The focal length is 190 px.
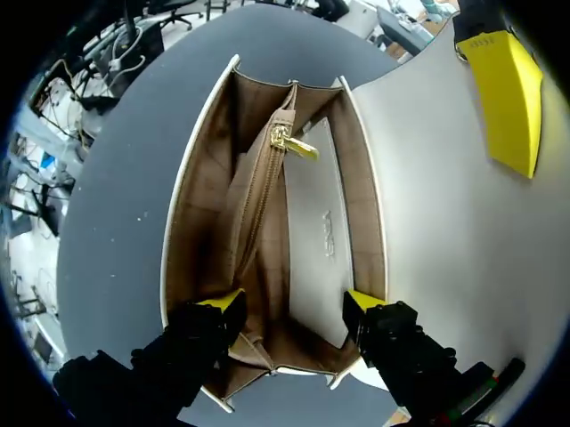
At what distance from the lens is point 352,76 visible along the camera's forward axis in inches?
10.25

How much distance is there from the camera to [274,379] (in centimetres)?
16.5

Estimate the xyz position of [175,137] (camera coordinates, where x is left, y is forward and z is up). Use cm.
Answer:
(13.4, 16.6, 9.4)

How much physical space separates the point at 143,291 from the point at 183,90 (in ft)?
0.815

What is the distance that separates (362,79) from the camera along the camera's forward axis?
0.883 feet

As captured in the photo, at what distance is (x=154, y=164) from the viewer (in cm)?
15.6

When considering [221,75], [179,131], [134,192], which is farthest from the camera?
[221,75]

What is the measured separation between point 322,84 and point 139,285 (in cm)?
36.0

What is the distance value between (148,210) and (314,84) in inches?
10.92

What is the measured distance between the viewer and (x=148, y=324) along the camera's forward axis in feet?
0.436

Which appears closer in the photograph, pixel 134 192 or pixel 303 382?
pixel 134 192

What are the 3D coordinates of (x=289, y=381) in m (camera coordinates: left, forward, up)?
(0.007, 0.169, -0.196)

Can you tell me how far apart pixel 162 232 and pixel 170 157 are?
3.20 inches

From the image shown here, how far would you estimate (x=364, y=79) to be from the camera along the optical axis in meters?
0.271

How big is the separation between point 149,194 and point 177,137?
7.1 cm

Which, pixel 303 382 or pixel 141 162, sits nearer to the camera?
pixel 141 162

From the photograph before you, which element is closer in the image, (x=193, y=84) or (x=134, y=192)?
(x=134, y=192)

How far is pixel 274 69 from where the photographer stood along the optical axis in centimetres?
21.4

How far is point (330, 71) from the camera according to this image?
9.70 inches

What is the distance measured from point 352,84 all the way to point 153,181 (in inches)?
13.11

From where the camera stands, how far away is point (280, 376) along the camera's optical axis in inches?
6.59

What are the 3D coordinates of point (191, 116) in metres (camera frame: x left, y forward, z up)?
(0.122, 0.173, 0.123)

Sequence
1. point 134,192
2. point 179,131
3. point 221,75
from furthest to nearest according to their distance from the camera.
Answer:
point 221,75 → point 179,131 → point 134,192
